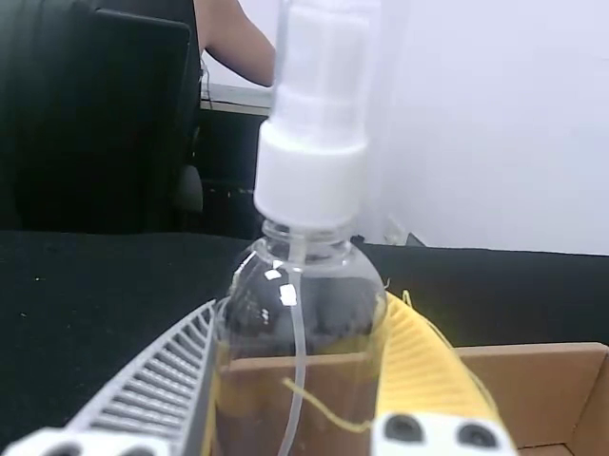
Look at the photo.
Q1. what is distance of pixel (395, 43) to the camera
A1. 1.527 metres

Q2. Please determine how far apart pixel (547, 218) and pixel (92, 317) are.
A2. 0.878 metres

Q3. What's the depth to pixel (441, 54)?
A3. 1.271 metres

